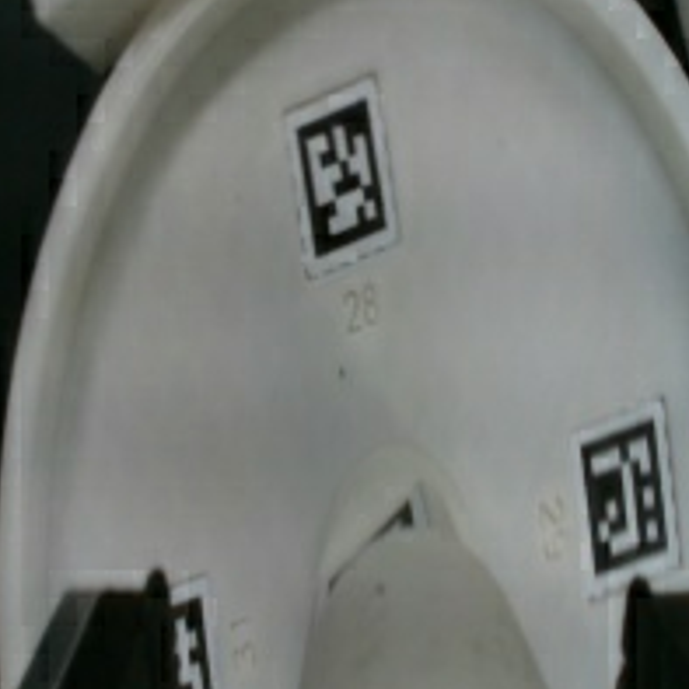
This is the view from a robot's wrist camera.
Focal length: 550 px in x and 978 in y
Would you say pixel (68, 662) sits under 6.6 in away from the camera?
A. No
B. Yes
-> B
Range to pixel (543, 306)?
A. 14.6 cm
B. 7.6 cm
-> A
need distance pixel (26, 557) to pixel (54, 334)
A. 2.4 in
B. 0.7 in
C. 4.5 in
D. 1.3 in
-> D
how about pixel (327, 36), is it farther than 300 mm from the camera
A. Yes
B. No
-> B
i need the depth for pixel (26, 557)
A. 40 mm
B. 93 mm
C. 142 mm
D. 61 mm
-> C
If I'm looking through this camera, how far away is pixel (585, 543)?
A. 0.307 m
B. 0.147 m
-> B
